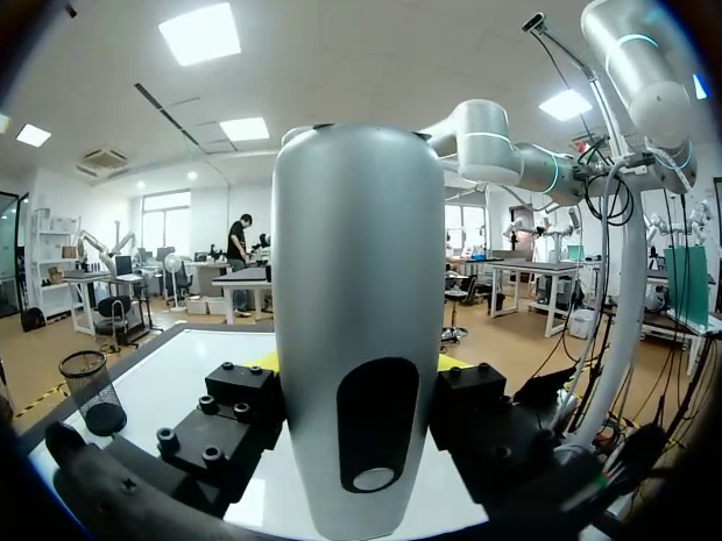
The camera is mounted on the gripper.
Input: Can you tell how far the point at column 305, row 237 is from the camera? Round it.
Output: ~3 inches
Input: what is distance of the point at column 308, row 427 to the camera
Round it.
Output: ~3 inches
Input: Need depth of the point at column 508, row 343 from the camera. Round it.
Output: ~83 inches
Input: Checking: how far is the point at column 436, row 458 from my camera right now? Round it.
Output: ~8 inches
